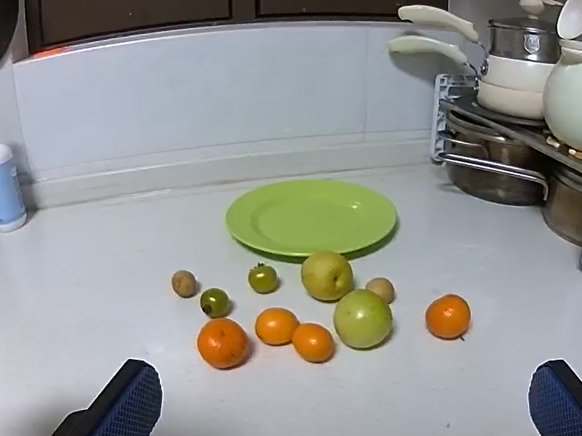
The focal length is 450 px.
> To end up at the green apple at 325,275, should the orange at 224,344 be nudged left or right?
right
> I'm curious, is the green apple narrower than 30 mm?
no
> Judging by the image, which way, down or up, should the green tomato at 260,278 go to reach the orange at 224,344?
down
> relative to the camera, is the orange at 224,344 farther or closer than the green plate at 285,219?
closer
